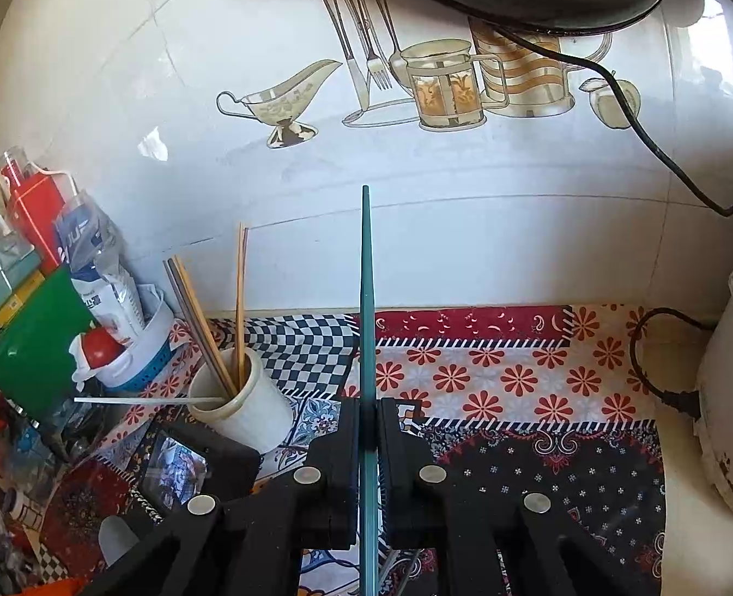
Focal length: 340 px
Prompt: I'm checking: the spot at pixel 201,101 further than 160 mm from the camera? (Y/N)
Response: Y

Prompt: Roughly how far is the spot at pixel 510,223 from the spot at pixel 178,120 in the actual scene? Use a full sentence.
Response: As the crow flies, the spot at pixel 510,223 to the spot at pixel 178,120 is 360 mm.

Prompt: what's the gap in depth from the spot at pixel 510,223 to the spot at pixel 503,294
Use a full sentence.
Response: Seen from the camera, the spot at pixel 503,294 lies further off than the spot at pixel 510,223 by about 53 mm.

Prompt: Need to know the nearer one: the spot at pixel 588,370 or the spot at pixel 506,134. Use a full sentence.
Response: Of the two, the spot at pixel 588,370 and the spot at pixel 506,134, the one nearest the camera is the spot at pixel 506,134.

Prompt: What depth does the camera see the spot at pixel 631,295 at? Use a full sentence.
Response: Measured from the camera, the spot at pixel 631,295 is 275 mm away.

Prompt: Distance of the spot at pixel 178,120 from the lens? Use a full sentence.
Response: The distance between the lens and the spot at pixel 178,120 is 292 mm.

